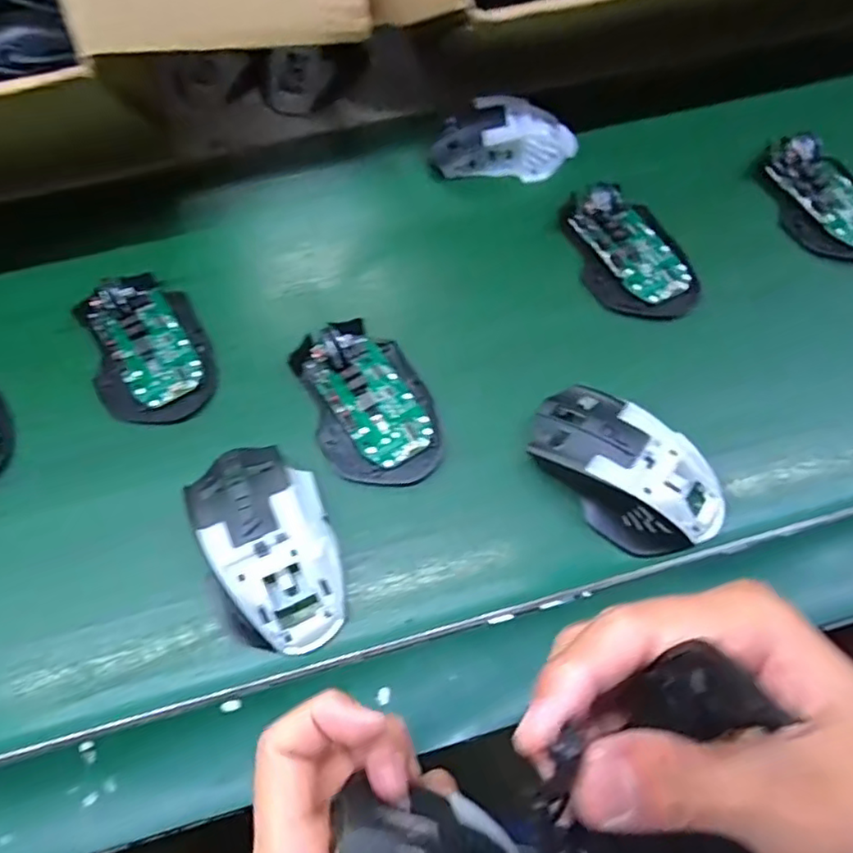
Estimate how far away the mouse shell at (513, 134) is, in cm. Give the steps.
Opposite edges: (435, 140), (579, 148)
Physical span ≈ 11.1 cm
Span in pixels = sqrt((579 - 435)^2 + (148 - 140)^2) = 144 px
Focal length ≈ 600 px
Distance from the camera = focal length * physical span / span in pixels = 600 * 11.1 / 144 = 46.2 cm
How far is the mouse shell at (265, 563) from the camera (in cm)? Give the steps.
Opposite edges: (232, 449), (306, 654)
Physical span ≈ 11.8 cm
Span in pixels = sqrt((306 - 232)^2 + (654 - 449)^2) = 218 px
Distance from the camera = focal length * physical span / span in pixels = 600 * 11.8 / 218 = 32.5 cm
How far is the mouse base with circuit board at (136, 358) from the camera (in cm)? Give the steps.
Opposite edges: (124, 276), (167, 425)
Physical span ≈ 10.1 cm
Span in pixels = sqrt((167 - 124)^2 + (425 - 276)^2) = 155 px
Distance from the camera = focal length * physical span / span in pixels = 600 * 10.1 / 155 = 39.1 cm
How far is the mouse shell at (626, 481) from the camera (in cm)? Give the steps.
Opposite edges: (561, 391), (694, 546)
Physical span ≈ 11.6 cm
Span in pixels = sqrt((694 - 561)^2 + (546 - 391)^2) = 204 px
Distance from the camera = focal length * physical span / span in pixels = 600 * 11.6 / 204 = 34.1 cm
